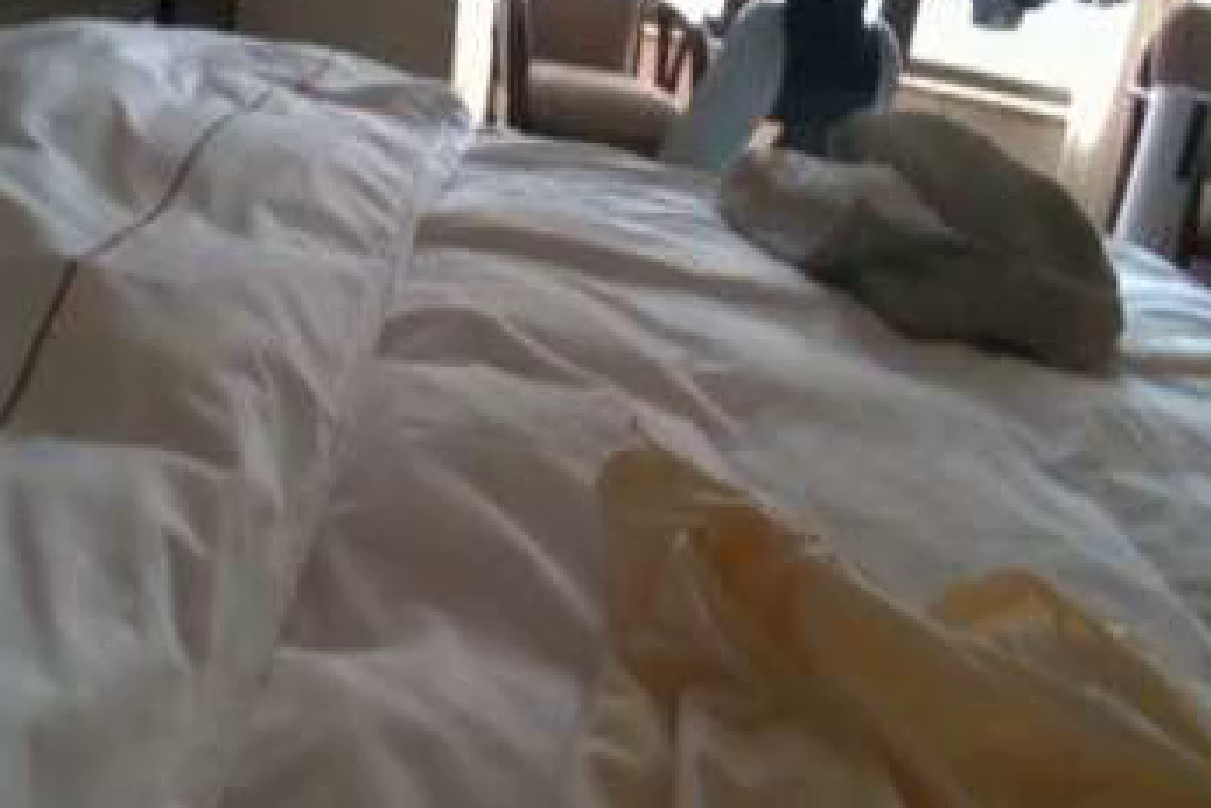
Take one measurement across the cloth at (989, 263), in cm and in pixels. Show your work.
Actual size ≈ 37.9 cm
Edge pixels: (821, 161), (1117, 341)
Apparent size = √((1117 − 821)² + (341 − 161)²) = 346 px
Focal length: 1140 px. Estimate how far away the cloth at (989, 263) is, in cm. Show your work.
Depth = focal length × actual size ÷ apparent size = 1140 × 37.9 ÷ 346 = 124.9 cm
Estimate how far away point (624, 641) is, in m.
0.54
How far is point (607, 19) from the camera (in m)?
3.56
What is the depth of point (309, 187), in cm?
95.8
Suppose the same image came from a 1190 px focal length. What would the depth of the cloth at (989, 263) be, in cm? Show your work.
Depth = focal length × actual size ÷ apparent size = 1190 × 37.9 ÷ 346 = 130.3 cm
